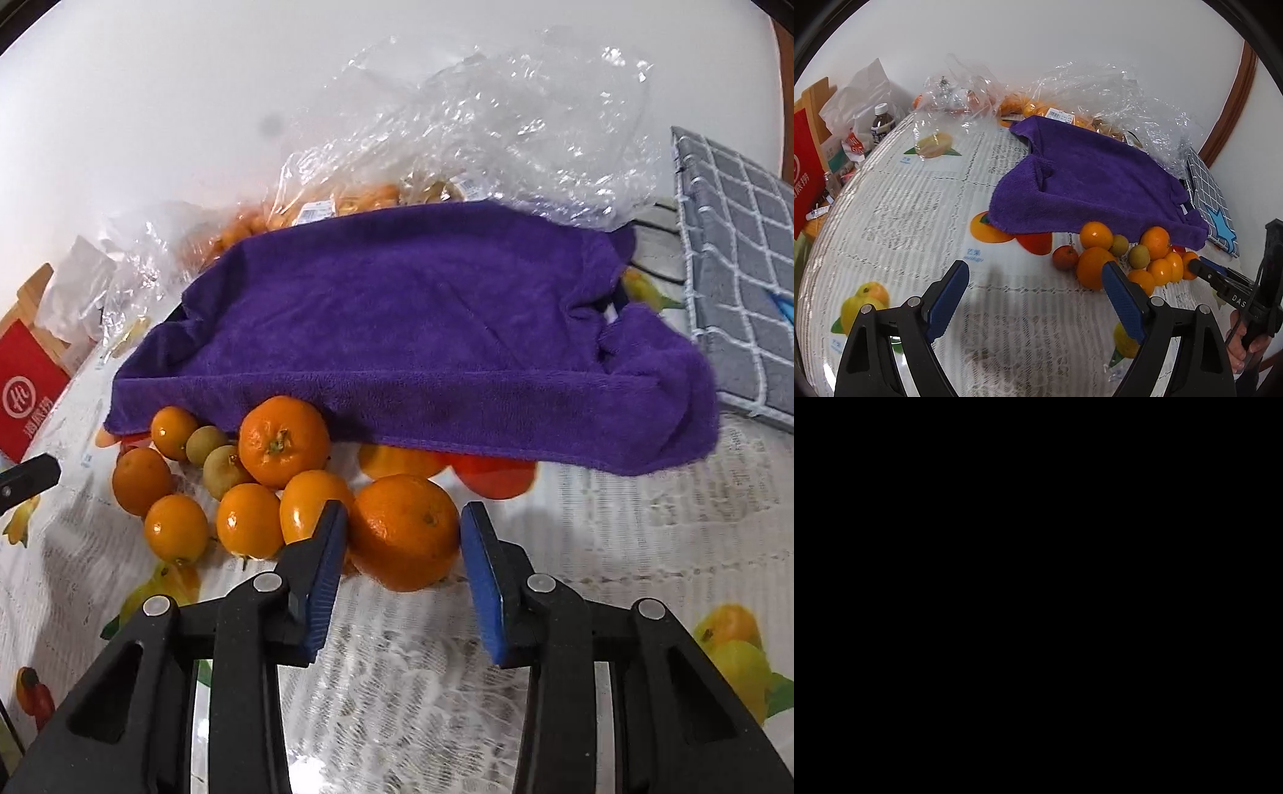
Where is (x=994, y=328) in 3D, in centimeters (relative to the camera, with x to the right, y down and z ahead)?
(-3.2, 8.9, 12.1)

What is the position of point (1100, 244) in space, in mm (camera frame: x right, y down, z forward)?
(65, 32, 178)

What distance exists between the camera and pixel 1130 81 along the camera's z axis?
374 millimetres

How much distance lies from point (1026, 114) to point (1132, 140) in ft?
0.820

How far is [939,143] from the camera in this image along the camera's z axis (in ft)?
0.748

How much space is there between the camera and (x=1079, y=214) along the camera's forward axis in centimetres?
18.8

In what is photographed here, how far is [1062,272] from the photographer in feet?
0.554

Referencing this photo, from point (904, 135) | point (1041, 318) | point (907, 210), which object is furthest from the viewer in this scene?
point (904, 135)

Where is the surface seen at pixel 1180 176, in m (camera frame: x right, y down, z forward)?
(0.324, -0.079, 0.327)

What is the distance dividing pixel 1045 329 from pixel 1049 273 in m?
0.053

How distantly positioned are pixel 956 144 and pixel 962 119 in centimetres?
4.5

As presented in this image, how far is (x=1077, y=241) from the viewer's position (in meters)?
0.200

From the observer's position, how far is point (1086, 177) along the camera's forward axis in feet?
0.888

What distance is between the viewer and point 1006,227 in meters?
0.177

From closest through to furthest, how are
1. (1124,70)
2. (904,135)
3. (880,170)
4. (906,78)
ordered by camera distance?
(880,170) < (904,135) < (1124,70) < (906,78)

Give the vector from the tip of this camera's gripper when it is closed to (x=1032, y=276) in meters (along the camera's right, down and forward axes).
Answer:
(-0.003, 0.022, 0.029)

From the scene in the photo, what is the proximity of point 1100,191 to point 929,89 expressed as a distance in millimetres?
327

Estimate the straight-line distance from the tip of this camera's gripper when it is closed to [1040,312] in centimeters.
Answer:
4.9

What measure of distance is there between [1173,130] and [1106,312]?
0.431 metres

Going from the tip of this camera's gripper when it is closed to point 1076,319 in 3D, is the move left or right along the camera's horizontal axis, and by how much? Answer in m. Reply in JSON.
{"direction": "right", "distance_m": 0.035}

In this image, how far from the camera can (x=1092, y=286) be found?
15.3 cm

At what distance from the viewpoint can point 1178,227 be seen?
0.215m

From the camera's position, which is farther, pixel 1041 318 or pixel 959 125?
pixel 959 125

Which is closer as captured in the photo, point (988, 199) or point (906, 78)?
point (988, 199)

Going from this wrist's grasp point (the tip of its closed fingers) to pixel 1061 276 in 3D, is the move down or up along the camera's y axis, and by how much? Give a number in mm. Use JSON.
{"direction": "down", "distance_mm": 25}

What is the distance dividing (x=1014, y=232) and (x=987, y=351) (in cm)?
11.1

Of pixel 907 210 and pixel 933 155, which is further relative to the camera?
pixel 933 155
